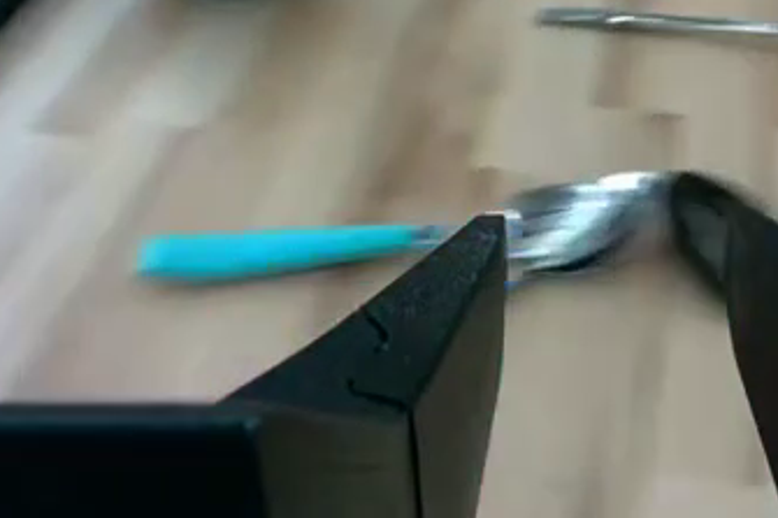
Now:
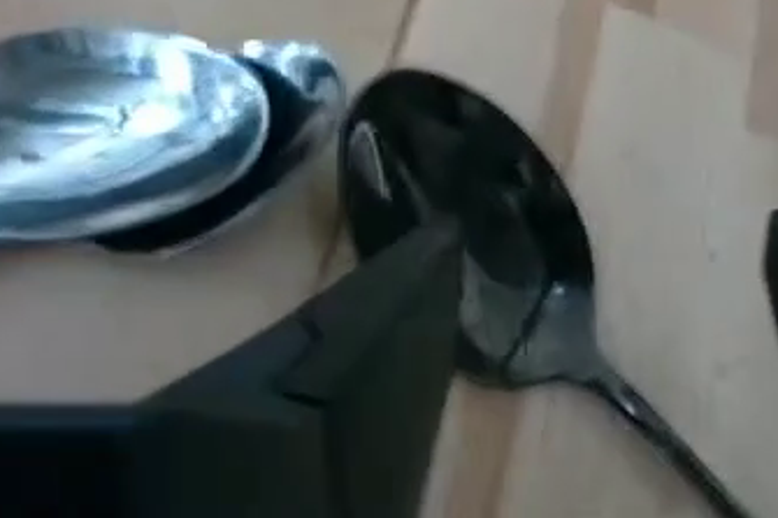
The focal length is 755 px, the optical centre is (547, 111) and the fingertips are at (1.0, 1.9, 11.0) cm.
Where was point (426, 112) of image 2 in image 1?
[696, 203]
